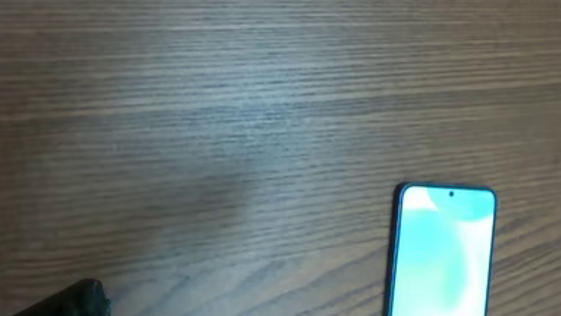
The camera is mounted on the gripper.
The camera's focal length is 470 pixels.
1. Check whether the distance from the camera to the surface at <330, 12> is below 0.1 metres. Return a boolean.
False
2. distance camera the surface at <307, 152>
I need it in meters.
0.279 metres.
3. I want to know how far the surface at <306, 9> is from the surface at <284, 46>. I need it in meters.
0.026 metres.
4. Camera distance of the surface at <51, 158>? I need it in meters.
0.245 metres.
5. is the surface at <299, 149> closer than 0.2 metres to the camera
Return a boolean.
False
6. How far away does the surface at <306, 9> sit from the point where this was shot? I need it in meters.
0.274 metres.
